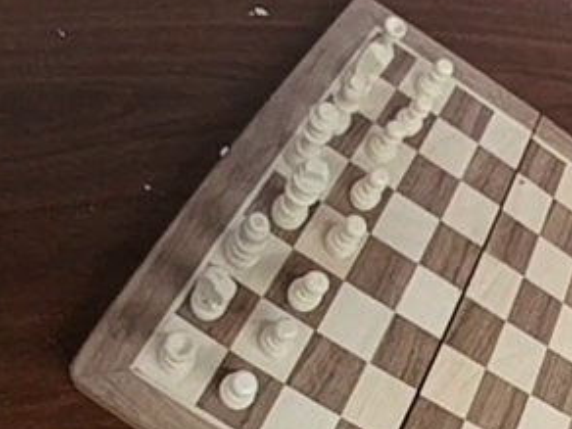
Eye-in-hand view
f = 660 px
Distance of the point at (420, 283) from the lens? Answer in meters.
About 0.337 meters.

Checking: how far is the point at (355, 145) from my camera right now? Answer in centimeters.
About 36.0 centimeters.

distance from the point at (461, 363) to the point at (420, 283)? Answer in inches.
About 1.8 inches.

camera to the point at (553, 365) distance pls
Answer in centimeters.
About 33.5 centimeters.

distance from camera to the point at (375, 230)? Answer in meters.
About 0.343 meters.

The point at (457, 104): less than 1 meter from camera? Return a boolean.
True

